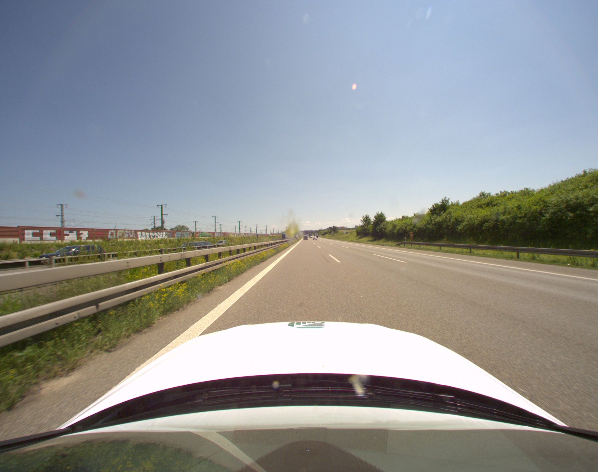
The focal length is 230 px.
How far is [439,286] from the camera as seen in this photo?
664 cm

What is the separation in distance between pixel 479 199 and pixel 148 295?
4621 cm

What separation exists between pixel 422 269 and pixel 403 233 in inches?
1636

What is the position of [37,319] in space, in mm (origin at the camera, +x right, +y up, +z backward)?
(-3087, -972, -2737)

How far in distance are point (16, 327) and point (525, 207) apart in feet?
101

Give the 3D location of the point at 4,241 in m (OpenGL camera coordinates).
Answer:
(-36.85, -0.64, -29.02)

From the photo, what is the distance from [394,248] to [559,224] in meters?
13.8

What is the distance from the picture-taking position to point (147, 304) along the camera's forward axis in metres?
4.17

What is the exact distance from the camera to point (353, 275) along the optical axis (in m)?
8.65

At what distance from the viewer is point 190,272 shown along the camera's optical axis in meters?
6.36

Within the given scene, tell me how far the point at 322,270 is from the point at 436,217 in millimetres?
36105

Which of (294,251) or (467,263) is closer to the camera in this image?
(467,263)

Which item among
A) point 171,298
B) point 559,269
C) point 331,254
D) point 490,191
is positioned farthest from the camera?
point 490,191

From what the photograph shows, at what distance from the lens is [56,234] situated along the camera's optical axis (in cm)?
3511

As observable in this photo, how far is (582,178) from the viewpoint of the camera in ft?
68.6

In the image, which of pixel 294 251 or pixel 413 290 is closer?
pixel 413 290

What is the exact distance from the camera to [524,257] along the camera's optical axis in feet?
43.3

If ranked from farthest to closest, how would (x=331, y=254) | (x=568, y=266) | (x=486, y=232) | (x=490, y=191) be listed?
(x=490, y=191)
(x=486, y=232)
(x=331, y=254)
(x=568, y=266)

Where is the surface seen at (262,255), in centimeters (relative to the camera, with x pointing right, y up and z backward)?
(-230, -119, -1434)

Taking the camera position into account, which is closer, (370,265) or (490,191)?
(370,265)

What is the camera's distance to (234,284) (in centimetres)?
732

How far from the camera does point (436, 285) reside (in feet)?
22.0

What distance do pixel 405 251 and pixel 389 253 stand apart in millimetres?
2856
